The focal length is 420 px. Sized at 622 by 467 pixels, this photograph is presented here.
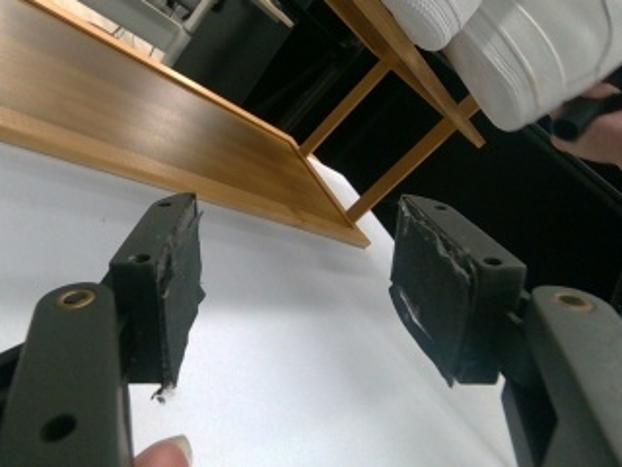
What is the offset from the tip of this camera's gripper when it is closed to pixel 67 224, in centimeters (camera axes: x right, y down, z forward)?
(-12.8, -1.2, 9.8)

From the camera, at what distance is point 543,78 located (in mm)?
314

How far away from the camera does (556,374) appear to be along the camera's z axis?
62 millimetres

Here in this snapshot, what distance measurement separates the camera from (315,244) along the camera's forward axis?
452mm

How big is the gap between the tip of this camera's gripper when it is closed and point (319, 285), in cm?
27.7

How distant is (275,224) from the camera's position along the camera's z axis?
0.410 m

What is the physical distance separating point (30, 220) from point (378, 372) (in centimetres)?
27.9

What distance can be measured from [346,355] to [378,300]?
144mm

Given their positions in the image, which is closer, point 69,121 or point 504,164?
point 69,121

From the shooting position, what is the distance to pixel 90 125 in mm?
282

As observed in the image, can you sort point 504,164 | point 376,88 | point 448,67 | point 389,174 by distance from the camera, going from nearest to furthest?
1. point 389,174
2. point 504,164
3. point 448,67
4. point 376,88

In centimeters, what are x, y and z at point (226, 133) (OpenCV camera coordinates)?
(-9.7, -11.4, 47.3)

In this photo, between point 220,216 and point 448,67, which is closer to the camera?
point 220,216

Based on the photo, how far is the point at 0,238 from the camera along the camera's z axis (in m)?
0.177

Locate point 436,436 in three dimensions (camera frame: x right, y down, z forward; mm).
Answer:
(101, 165, 352)

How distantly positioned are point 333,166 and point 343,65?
40.2cm

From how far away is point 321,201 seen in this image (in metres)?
0.561

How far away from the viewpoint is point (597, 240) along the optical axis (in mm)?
1167

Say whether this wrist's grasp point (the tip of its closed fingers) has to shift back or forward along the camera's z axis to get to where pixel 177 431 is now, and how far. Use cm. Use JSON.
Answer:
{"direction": "forward", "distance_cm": 6.5}

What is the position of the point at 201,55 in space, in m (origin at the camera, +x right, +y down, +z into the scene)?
(-0.581, -0.937, 2.173)

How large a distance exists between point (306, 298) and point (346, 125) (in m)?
1.425

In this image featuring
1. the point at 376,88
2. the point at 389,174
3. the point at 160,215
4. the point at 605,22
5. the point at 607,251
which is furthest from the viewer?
the point at 376,88

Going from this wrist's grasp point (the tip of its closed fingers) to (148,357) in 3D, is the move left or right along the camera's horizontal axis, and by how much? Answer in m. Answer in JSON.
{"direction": "left", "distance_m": 0.030}

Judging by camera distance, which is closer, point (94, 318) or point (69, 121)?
point (94, 318)

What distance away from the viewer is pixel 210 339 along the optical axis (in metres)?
0.234

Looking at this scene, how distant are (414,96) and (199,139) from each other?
130.0cm

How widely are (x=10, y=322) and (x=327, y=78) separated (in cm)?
171.7
